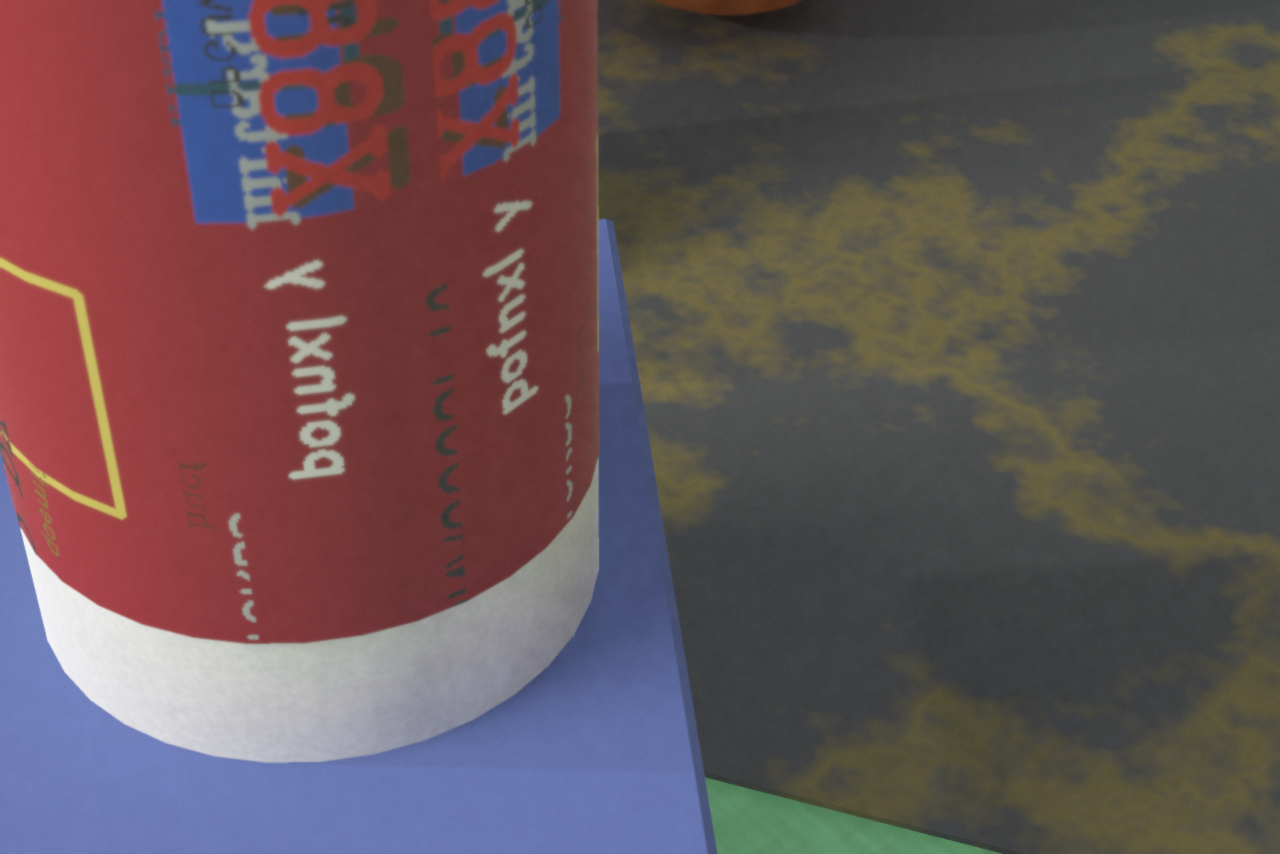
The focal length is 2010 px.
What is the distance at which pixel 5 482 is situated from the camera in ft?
0.692

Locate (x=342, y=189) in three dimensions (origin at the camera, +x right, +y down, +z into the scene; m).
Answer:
(-0.022, -0.017, 0.145)

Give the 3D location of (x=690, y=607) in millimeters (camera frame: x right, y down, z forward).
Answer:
(7, 26, 289)

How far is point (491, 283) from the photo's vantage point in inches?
6.23

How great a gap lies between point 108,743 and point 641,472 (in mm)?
62

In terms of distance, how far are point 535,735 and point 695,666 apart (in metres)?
0.097

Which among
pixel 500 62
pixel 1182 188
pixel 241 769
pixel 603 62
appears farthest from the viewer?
pixel 603 62

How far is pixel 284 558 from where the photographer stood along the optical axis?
0.165 meters

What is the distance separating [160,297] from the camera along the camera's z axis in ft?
0.490

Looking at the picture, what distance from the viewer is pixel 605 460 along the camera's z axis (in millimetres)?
215

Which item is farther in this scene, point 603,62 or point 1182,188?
point 603,62

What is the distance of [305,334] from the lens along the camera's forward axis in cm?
15.2

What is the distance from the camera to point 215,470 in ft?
0.523

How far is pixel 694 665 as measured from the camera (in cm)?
28.0

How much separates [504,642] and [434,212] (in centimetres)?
4.8

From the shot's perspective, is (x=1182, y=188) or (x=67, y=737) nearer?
(x=67, y=737)

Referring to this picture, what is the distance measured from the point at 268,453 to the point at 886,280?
211mm

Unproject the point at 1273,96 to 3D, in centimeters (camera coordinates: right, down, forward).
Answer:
(12.9, -6.7, 40.8)

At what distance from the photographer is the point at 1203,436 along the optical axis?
321mm

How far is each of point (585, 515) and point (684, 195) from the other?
0.639 ft

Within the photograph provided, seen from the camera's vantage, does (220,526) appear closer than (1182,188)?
Yes

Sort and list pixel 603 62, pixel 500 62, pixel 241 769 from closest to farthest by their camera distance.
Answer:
pixel 500 62 → pixel 241 769 → pixel 603 62

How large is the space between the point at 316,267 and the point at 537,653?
5.3 cm
